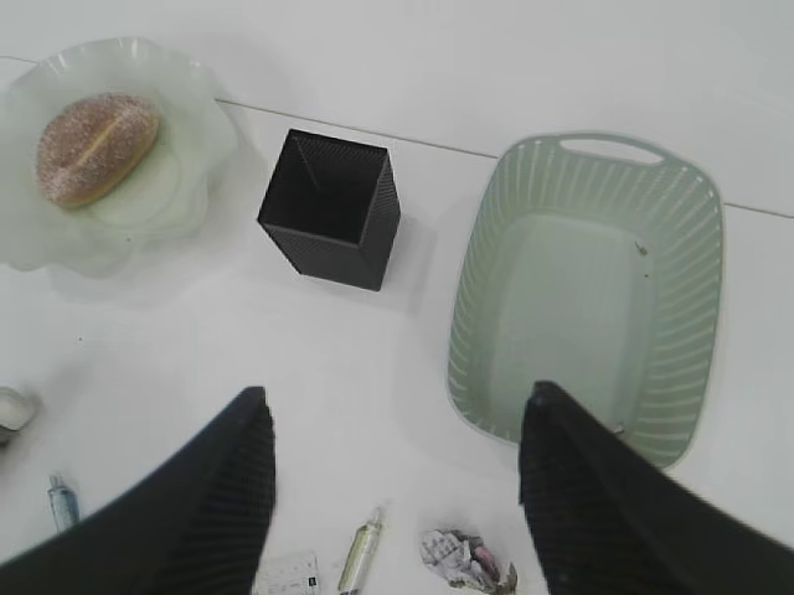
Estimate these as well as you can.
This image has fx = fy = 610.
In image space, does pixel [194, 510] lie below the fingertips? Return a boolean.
True.
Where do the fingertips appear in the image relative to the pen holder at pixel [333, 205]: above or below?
The fingertips appear below the pen holder at pixel [333, 205] in the image.
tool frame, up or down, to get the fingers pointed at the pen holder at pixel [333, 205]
It's down.
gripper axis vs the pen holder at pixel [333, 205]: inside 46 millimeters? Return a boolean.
false
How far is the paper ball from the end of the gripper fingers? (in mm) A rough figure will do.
346 millimeters away.
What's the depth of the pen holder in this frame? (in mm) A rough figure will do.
514 millimeters or so.
